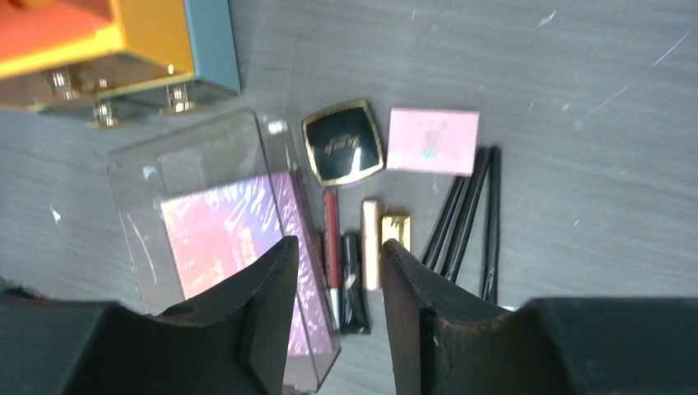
Prompt: Work out how far the gripper fingertips are from the black compact. Give it in cm. Answer in a sentence.
Response: The gap from the gripper tips to the black compact is around 17.8 centimetres.

Prompt: What about the pink palette at (432, 139), within 30 centimetres of the jaw tips? Write 1 for yes and 0 for no.
Response: 1

